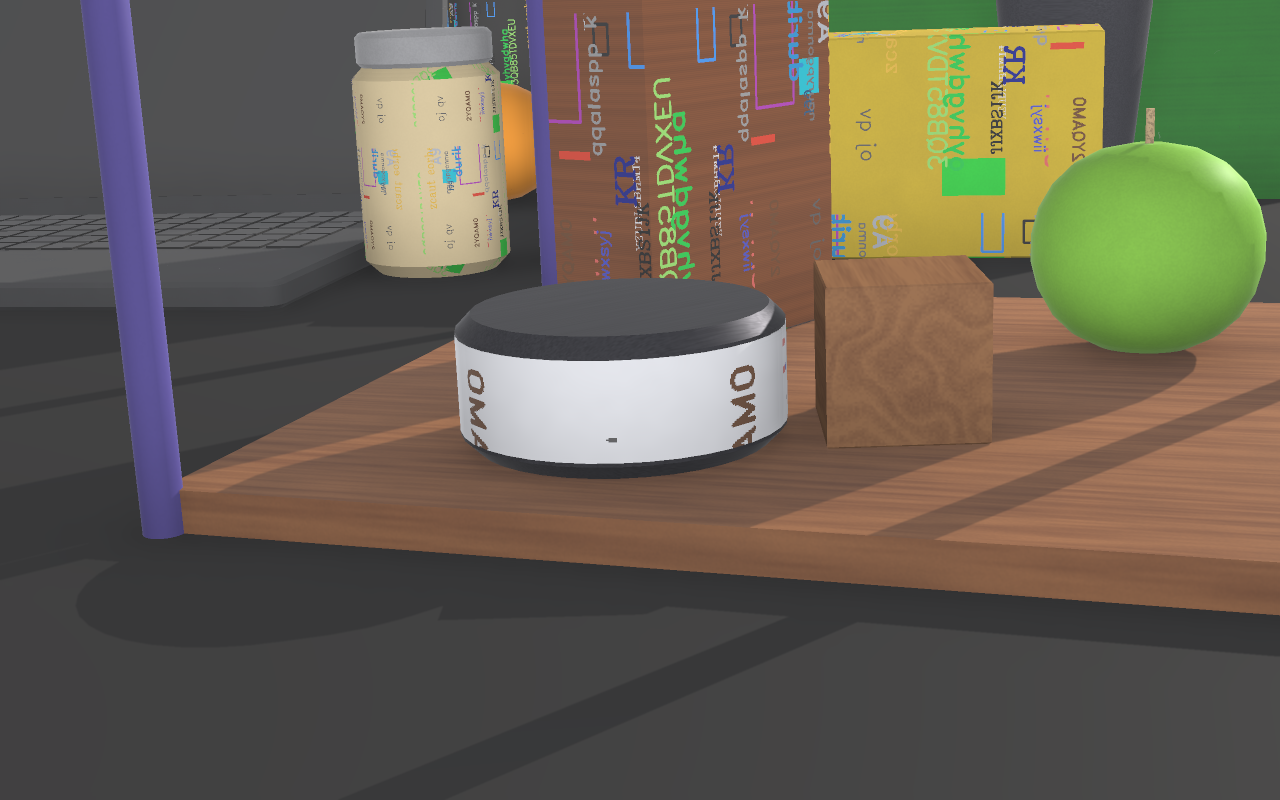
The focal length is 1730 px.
**Question:** Which has more distance from the camera: the can at 622,377 or the box at 956,134?
**Answer:** The more distant is the box.

**Question:** Need depth of the block at 903,351 from the camera. In inches, please.
**Answer:** Close to 16.7 inches.

**Question:** Need the closer of the jar at 430,151 and point 473,673 to the camera.
**Answer:** point 473,673

